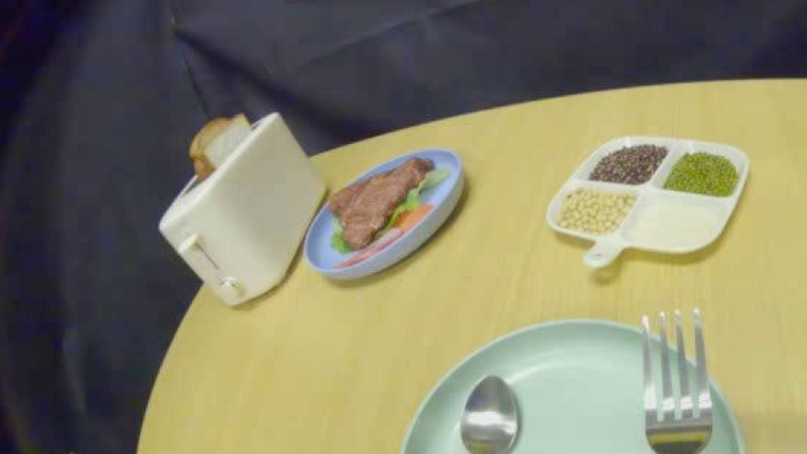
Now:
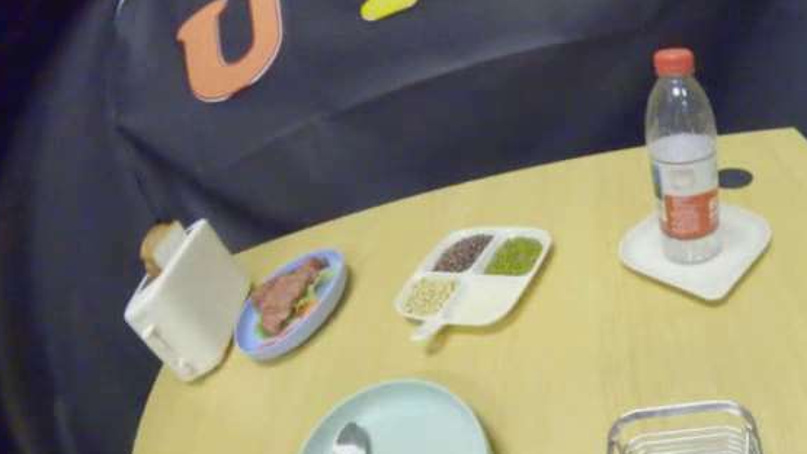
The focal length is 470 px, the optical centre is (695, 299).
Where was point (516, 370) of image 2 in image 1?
[732, 314]
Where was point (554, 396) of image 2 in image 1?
[791, 351]
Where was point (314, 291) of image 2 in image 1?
[418, 197]
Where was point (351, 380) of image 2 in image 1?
[480, 312]
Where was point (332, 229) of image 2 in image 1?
[436, 129]
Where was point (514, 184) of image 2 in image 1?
[669, 100]
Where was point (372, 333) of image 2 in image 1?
[505, 254]
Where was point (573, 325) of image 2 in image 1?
[796, 264]
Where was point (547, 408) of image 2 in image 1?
[784, 365]
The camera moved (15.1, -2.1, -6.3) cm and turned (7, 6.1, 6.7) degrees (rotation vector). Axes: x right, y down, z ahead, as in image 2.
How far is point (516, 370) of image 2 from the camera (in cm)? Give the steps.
Same point in image 1: (732, 314)
Lens distortion: too large to triangulate
Depth by eye ≈ 38.5 cm
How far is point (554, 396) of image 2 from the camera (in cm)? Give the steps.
Same point in image 1: (791, 351)
Lens distortion: too large to triangulate
Depth by eye ≈ 36.2 cm
